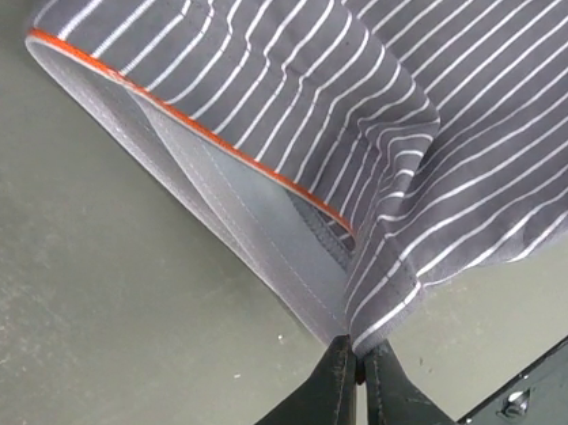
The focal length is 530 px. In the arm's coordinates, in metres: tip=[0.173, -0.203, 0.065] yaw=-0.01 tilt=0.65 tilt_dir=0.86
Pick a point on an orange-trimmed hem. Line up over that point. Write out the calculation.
Orange-trimmed hem: at (38, 34)
Where the gripper would land: (312, 298)
Offset right in the image: about -0.066 m
Offset up in the image: about 0.082 m
Image right, in the arm's axes = (cos(yaw), sin(yaw)) = (cos(-0.01), sin(-0.01)) = (1.000, -0.010)
Image up, in the arm's axes = (-sin(yaw), cos(yaw)) = (0.010, 1.000)
Move = offset right * image right + offset up * image up = -0.066 * (1.000, -0.010) + 0.082 * (0.010, 1.000) = (-0.065, 0.083) m
New position = tip + move = (0.173, -0.203) + (-0.065, 0.083) = (0.108, -0.120) m
Length of the move = sqrt((-0.065)^2 + 0.083^2) = 0.105 m
Lined up before moving (within 0.02 m)? 0.105 >= 0.02, so no
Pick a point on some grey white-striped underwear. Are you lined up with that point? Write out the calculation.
Grey white-striped underwear: at (385, 124)
Where the gripper would land: (312, 298)
Offset right in the image: about 0.029 m
Offset up in the image: about 0.056 m
Image right, in the arm's axes = (cos(yaw), sin(yaw)) = (cos(-0.01), sin(-0.01)) = (1.000, -0.010)
Image up, in the arm's axes = (-sin(yaw), cos(yaw)) = (0.010, 1.000)
Move = offset right * image right + offset up * image up = 0.029 * (1.000, -0.010) + 0.056 * (0.010, 1.000) = (0.030, 0.056) m
New position = tip + move = (0.173, -0.203) + (0.030, 0.056) = (0.203, -0.147) m
Length of the move = sqrt(0.030^2 + 0.056^2) = 0.064 m
Lined up (within 0.02 m)? 0.064 >= 0.02, so no
